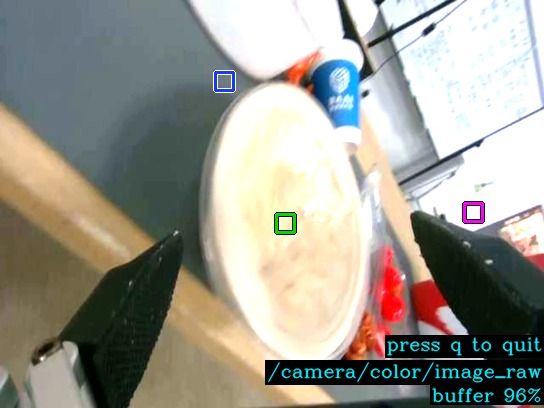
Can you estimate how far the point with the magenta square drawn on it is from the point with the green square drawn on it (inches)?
143.6

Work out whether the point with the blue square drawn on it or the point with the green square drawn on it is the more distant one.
point with the blue square drawn on it

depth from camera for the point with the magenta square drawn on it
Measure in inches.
121.1

